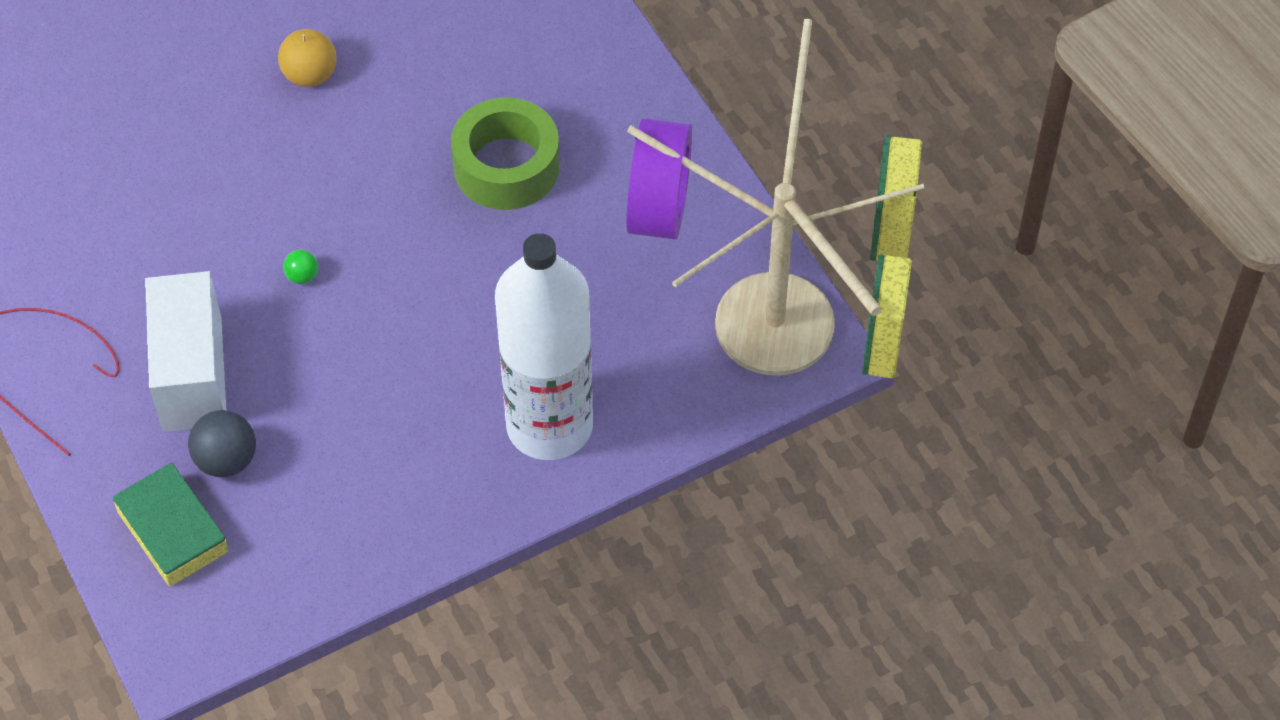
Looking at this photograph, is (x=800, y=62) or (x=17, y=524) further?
(x=17, y=524)

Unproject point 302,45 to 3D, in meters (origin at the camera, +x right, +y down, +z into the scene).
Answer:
(-0.365, -0.340, 2.805)

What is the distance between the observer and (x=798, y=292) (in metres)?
2.69

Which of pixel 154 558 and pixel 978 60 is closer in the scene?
pixel 154 558

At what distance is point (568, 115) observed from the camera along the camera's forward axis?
9.276ft

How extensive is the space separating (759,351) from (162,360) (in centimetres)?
60.0

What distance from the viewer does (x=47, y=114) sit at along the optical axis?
282.8cm

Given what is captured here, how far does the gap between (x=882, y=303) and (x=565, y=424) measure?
0.35 meters

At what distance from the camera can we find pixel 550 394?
2490 millimetres

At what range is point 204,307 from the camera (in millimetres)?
2590

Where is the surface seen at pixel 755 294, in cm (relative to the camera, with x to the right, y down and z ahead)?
(12.0, -6.8, 268.5)

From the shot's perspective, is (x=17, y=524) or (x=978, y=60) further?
(x=978, y=60)

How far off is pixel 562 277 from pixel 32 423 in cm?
60.6

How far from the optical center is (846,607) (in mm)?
3413

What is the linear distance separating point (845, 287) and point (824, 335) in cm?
103.5

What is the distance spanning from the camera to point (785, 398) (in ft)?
8.64

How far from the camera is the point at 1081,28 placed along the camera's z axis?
10.976 ft

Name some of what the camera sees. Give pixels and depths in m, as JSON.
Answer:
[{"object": "box", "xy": [184, 349], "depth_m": 2.563}, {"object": "sponge", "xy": [888, 316], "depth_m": 2.392}]
